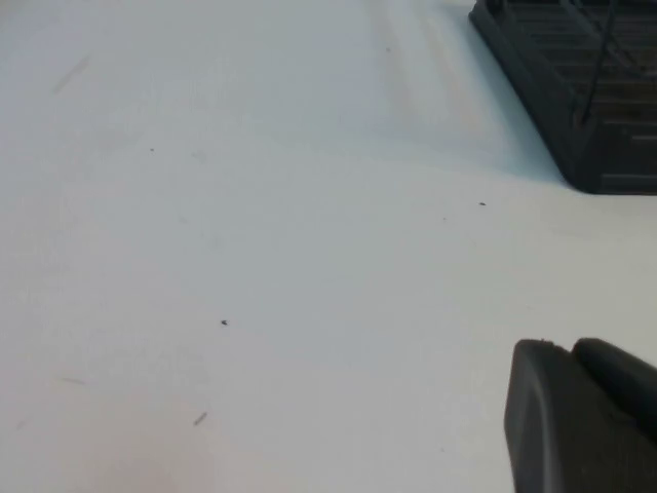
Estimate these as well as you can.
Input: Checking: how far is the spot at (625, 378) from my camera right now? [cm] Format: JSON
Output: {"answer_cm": 10}
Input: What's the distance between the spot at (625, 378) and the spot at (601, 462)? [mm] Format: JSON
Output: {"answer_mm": 26}
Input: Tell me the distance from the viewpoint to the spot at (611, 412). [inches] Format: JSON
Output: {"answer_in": 4}
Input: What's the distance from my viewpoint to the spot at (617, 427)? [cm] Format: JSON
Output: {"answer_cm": 9}
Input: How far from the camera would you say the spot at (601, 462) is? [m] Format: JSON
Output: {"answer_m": 0.08}
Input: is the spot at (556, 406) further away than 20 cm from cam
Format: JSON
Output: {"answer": false}
